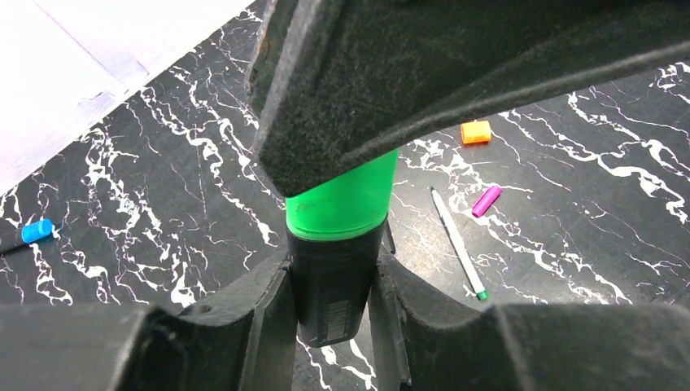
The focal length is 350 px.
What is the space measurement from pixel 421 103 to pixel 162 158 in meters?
0.53

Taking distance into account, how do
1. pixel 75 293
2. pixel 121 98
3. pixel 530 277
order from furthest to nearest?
pixel 121 98 > pixel 75 293 > pixel 530 277

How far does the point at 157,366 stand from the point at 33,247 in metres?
0.62

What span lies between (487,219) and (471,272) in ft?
0.21

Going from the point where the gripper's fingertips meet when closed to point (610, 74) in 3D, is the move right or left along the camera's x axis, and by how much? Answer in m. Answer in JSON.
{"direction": "right", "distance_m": 0.045}

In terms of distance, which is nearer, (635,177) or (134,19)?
(635,177)

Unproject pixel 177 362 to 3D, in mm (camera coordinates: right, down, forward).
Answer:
(-17, 18, 38)

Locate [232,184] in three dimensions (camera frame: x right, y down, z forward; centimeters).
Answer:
(-14.2, -1.9, 47.2)

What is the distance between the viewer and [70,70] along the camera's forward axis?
508mm

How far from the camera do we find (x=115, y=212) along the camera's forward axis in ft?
1.61

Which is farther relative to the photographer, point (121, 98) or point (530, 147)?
point (121, 98)

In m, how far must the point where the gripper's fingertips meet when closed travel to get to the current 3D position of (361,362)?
0.26

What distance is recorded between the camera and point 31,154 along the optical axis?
539 mm

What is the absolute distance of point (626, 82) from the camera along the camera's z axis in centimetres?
41.9

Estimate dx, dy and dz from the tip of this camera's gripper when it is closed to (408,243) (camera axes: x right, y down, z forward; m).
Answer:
(0.081, 0.033, 0.246)

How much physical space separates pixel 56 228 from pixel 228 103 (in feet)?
1.00

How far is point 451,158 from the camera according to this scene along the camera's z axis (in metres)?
0.42

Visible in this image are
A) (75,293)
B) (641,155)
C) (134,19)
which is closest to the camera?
(641,155)

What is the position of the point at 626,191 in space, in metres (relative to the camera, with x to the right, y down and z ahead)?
(0.308, -0.008, 0.372)

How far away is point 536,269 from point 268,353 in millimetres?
367

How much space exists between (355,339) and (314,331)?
0.879 feet

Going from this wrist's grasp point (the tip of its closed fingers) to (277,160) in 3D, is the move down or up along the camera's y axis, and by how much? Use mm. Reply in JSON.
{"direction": "up", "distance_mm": 24}

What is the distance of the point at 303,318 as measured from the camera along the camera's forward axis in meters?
0.12

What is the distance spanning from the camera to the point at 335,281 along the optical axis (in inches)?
4.19

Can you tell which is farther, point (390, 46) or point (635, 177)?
point (635, 177)

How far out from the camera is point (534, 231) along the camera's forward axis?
14.76 inches

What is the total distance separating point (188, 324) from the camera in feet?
0.13
